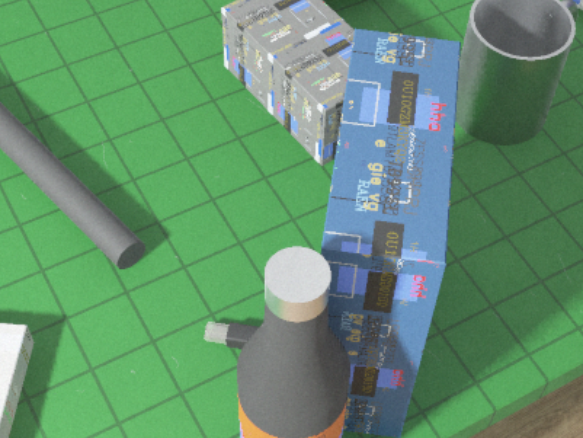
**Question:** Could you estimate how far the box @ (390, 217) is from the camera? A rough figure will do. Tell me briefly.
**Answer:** Looks like 497 millimeters.

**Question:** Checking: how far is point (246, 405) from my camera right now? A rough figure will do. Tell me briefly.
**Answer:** Close to 525 millimeters.

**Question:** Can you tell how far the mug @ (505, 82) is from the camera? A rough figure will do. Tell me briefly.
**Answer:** About 743 millimeters.

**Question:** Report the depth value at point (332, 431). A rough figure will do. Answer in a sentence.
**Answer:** That's 544 millimeters.

